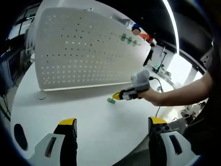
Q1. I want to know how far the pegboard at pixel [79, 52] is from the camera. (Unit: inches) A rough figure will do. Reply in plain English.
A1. It's 10 in away.

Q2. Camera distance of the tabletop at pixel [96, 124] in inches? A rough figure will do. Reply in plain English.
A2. Around 10 in.

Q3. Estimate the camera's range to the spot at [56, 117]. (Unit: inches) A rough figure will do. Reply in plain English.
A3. The camera is 8 in from the spot at [56, 117].

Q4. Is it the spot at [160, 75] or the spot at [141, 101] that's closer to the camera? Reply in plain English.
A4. The spot at [141, 101] is the nearer one.

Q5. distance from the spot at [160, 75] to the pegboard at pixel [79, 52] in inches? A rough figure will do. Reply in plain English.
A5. It's about 137 in.

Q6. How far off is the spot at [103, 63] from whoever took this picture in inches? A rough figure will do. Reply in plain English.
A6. 14 in or so.

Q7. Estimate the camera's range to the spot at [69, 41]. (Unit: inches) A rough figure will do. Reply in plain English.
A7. Approximately 8 in.

